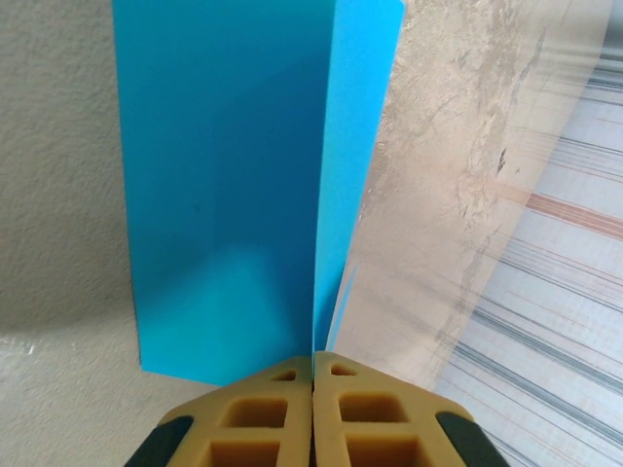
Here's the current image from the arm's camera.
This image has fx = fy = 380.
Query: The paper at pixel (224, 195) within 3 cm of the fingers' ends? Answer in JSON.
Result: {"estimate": false}
